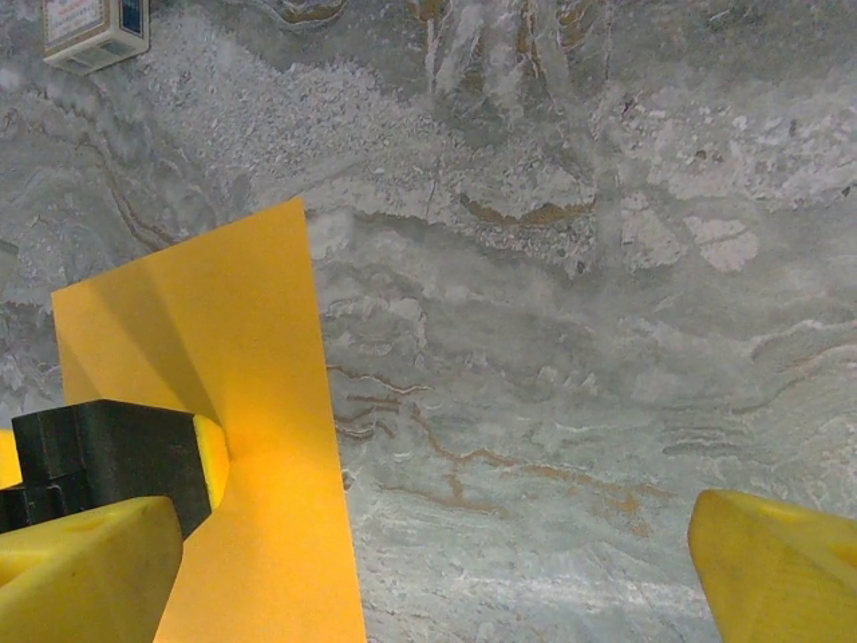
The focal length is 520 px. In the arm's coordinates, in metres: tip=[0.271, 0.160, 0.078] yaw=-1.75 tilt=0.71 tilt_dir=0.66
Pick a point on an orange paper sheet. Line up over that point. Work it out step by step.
Orange paper sheet: pixel (204, 327)
Spot straight below the gripper: (557, 447)
Error right in the picture ≈ -0.153 m
Error up in the picture ≈ 0.036 m
Picture right, in the arm's axes = (cos(yaw), sin(yaw)) = (cos(-1.75), sin(-1.75)) = (-0.178, -0.984)
Picture up, in the arm's axes = (-sin(yaw), cos(yaw)) = (0.984, -0.178)
Move = error right × picture right + error up × picture up = -0.153 × (-0.178, -0.984) + 0.036 × (0.984, -0.178) = (0.063, 0.144) m
New position = tip + move = (0.271, 0.160) + (0.063, 0.144) = (0.334, 0.304) m
Distance to move = √(0.063² + 0.144²) = 0.157 m
Lined up before moving (within 0.02 m)? 0.157 ≥ 0.02, so no
